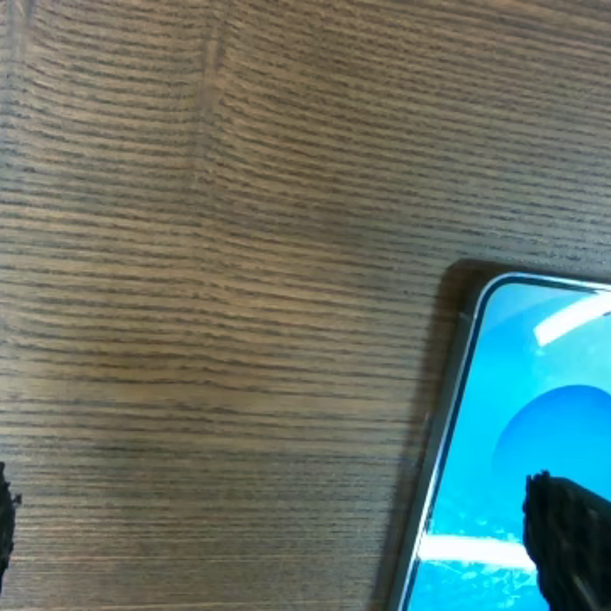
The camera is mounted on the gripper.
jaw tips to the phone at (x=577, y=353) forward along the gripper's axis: 4.8 cm
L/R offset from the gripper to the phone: right by 7.5 cm
